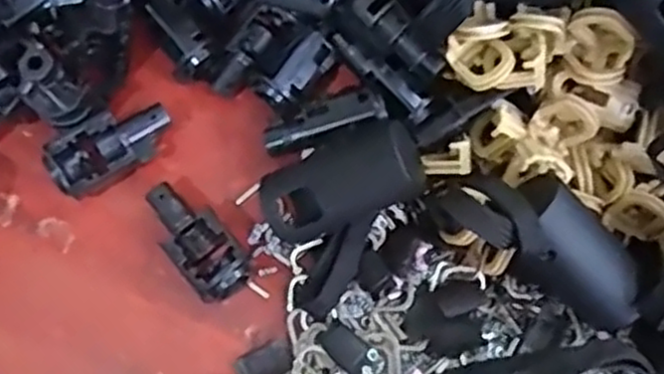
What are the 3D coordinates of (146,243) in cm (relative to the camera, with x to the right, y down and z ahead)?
(-8.0, 2.4, 31.6)

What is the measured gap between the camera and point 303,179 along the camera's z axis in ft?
0.941

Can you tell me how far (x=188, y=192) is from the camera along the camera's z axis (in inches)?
12.67

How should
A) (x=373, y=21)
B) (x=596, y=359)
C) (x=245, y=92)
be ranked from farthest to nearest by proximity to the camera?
1. (x=245, y=92)
2. (x=373, y=21)
3. (x=596, y=359)

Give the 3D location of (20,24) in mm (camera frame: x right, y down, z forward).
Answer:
(-136, -71, 319)

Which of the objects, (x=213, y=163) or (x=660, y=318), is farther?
(x=213, y=163)

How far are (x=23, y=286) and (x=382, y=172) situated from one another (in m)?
0.163

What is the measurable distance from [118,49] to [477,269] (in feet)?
0.592

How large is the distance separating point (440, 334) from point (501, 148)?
0.264ft

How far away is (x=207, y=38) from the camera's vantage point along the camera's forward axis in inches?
12.33

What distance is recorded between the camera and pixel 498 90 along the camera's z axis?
0.291 metres

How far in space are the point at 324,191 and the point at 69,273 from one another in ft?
0.395

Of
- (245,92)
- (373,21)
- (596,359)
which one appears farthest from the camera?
(245,92)

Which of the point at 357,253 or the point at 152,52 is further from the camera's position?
the point at 152,52

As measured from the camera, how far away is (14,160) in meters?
0.326

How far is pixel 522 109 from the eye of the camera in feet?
0.977

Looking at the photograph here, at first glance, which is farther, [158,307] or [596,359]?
[158,307]

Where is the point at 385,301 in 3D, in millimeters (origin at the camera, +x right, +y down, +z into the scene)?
(22, 48, 303)

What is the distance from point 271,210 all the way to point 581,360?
130mm

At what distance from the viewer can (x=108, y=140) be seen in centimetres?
31.5

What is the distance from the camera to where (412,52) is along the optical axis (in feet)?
0.979

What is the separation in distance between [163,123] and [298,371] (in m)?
0.119

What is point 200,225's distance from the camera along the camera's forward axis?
30.8 centimetres
